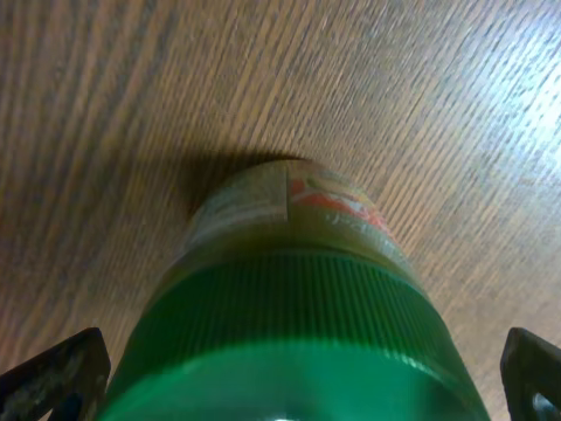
Is 2.4 cm more than the distance from the fingertips to the green-lidded jar seen at 288,305? (Y/N) N
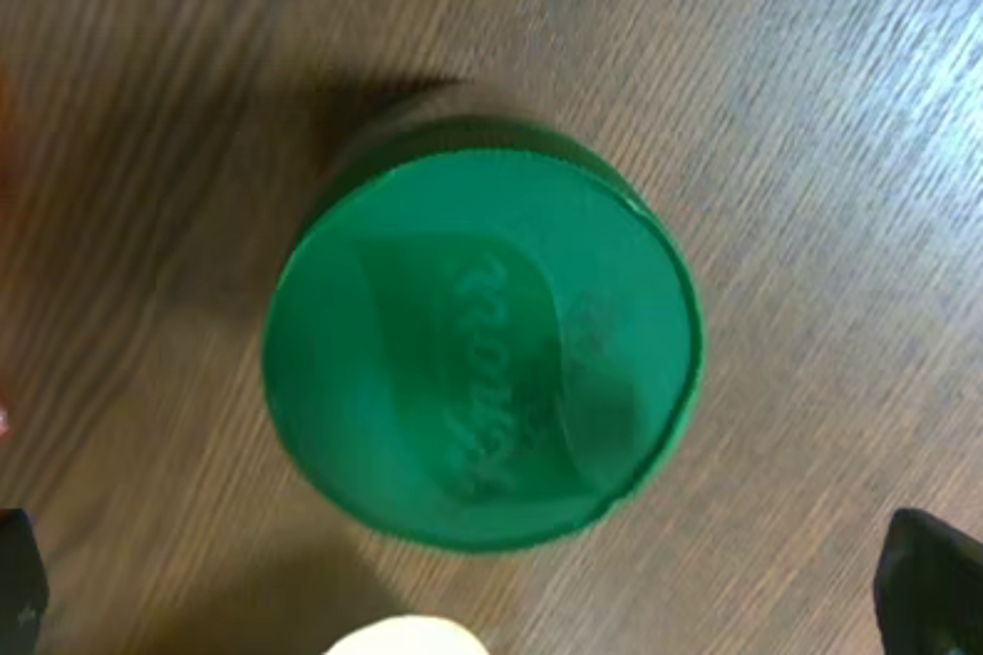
Is 2.1 cm more than the distance from the fingertips to the green-lidded jar? (Y/N) N
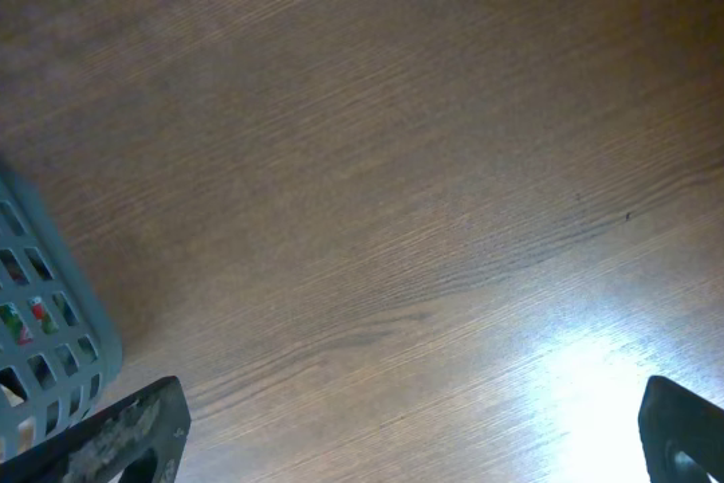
Is 40 cm more than the distance from the fingertips to the container seen at 34,315? (Y/N) Y
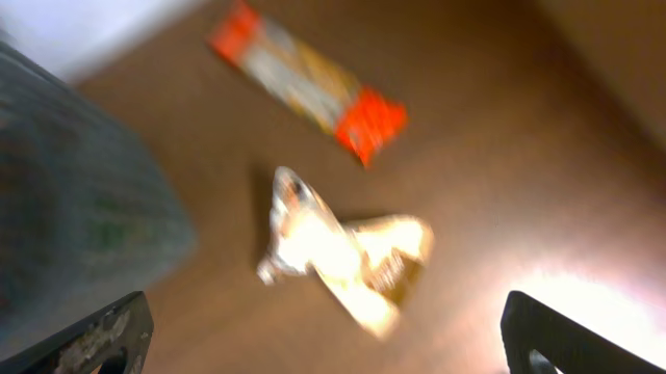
Is 10 cm more than the distance from the fingertips to the snack bag seen at 343,249? (Y/N) N
